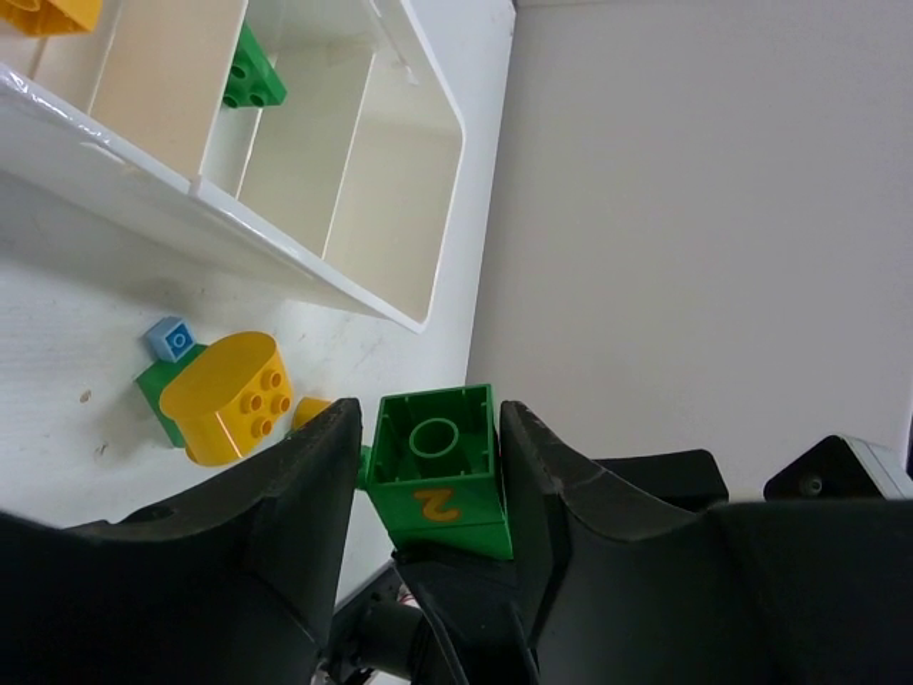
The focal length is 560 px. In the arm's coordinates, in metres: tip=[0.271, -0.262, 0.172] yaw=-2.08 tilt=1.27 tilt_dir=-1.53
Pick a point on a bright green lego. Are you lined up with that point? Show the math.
Bright green lego: at (432, 474)
Going straight down, the gripper lands at: (437, 411)
Offset right in the image ≈ -0.013 m
Offset up in the image ≈ -0.011 m
Image right, in the arm's axes = (cos(yaw), sin(yaw)) = (cos(-2.08), sin(-2.08)) = (-0.487, -0.873)
Image up, in the arm's axes = (-sin(yaw), cos(yaw)) = (0.873, -0.487)
Move = offset right × image right + offset up × image up = -0.013 × (-0.487, -0.873) + (-0.011) × (0.873, -0.487) = (-0.003, 0.017) m
Goal = tip + move = (0.271, -0.262) + (-0.003, 0.017) = (0.268, -0.245) m
Length of the move = √((-0.003)² + 0.017²) = 0.017 m
Lined up (within 0.02 m)? 0.017 < 0.02, so yes
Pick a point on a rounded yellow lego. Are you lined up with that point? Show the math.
Rounded yellow lego: at (226, 400)
Going straight down, the gripper lands at: (437, 411)
Offset right in the image ≈ 0.047 m (measured parallel to the ground, though from here the point appears left of the landing spot)
Offset up in the image ≈ -0.038 m
Image right, in the arm's axes = (cos(yaw), sin(yaw)) = (cos(-2.08), sin(-2.08)) = (-0.487, -0.873)
Image up, in the arm's axes = (-sin(yaw), cos(yaw)) = (0.873, -0.487)
Move = offset right × image right + offset up × image up = 0.047 × (-0.487, -0.873) + (-0.038) × (0.873, -0.487) = (-0.056, -0.023) m
Goal = tip + move = (0.271, -0.262) + (-0.056, -0.023) = (0.215, -0.285) m
Length of the move = √((-0.056)² + (-0.023)²) = 0.061 m
Lined up (within 0.02 m)? 0.061 ≥ 0.02, so no
